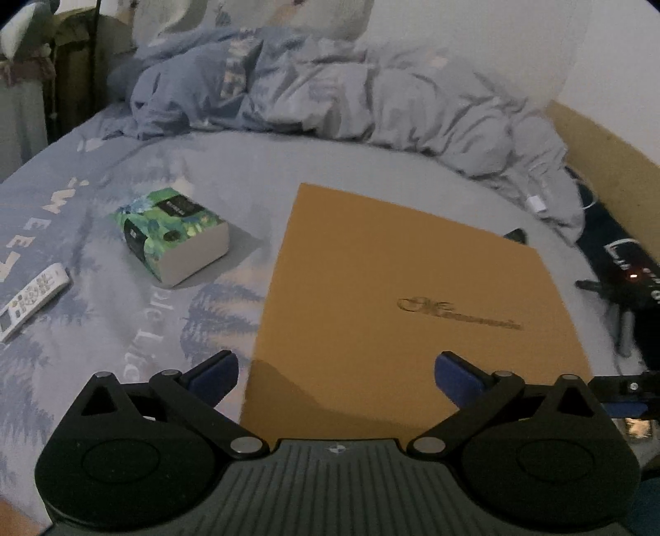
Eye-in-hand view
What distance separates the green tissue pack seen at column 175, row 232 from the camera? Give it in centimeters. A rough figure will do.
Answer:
29 centimetres
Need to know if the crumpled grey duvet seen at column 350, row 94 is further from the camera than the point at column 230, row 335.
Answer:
yes
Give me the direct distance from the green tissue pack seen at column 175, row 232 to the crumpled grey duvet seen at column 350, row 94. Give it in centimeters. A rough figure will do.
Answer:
61 centimetres
